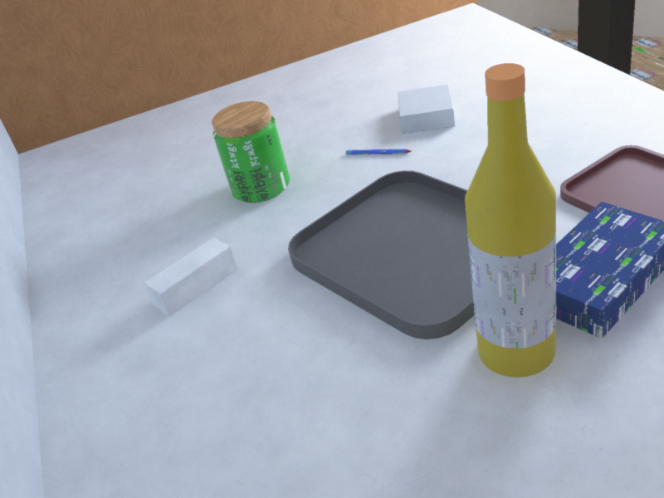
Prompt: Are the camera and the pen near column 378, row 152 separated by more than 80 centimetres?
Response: Yes

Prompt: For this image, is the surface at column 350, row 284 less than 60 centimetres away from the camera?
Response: No

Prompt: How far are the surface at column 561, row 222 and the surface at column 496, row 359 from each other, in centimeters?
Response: 26 centimetres

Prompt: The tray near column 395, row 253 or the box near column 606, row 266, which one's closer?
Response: The box

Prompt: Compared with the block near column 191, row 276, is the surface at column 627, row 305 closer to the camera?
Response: Yes

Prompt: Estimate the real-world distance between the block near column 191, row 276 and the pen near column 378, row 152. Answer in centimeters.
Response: 36 centimetres

